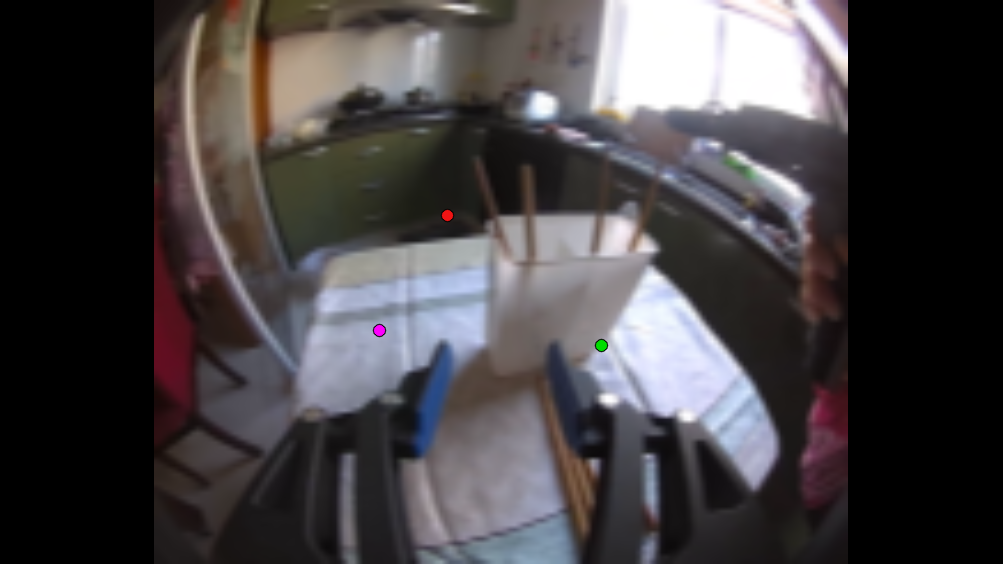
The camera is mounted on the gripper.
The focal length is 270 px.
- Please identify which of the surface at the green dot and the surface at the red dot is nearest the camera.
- That's the surface at the green dot.
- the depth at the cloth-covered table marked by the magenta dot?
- Roughly 30.7 cm from the viewpoint.
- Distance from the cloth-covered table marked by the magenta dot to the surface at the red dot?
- Looks like 174.1 cm.
